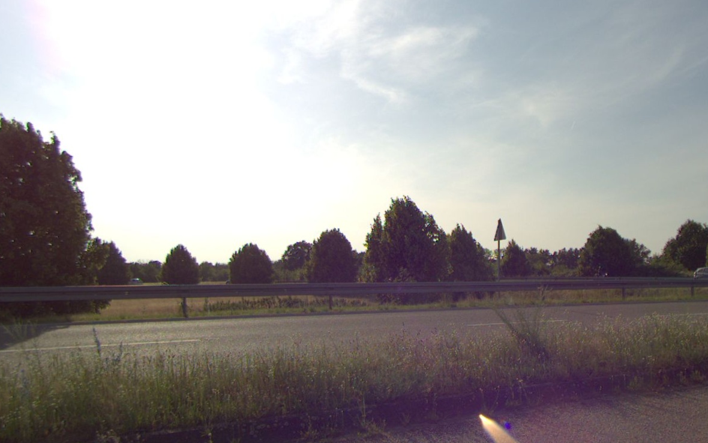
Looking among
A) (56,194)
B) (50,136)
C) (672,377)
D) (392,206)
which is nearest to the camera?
(672,377)

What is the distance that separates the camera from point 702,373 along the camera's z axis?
7.31 meters

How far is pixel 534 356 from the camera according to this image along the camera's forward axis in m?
6.94

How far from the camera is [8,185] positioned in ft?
56.3

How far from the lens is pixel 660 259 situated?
250ft

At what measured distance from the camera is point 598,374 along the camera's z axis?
664cm

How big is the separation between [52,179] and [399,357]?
551 inches

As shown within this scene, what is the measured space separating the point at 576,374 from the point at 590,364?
453 millimetres

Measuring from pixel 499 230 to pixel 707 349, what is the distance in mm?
12591

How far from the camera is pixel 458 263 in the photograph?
129 ft

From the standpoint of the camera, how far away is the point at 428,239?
28.2 meters

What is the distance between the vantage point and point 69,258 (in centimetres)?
1778

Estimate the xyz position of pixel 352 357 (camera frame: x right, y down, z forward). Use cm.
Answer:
(0, 133, 594)

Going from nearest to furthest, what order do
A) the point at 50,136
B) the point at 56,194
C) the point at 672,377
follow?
the point at 672,377 < the point at 56,194 < the point at 50,136

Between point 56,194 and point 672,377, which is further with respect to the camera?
point 56,194

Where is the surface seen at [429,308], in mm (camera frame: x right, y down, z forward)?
(2013, 2203, 15304)

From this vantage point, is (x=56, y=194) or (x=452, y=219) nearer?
(x=56, y=194)

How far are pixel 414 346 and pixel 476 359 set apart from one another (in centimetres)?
77

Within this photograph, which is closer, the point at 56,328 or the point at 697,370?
the point at 697,370

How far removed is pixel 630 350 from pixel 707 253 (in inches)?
2837

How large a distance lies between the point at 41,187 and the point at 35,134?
6.21ft

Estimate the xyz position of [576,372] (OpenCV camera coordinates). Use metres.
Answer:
(2.55, 1.65, 6.53)

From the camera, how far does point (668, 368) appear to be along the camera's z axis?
7.09 meters
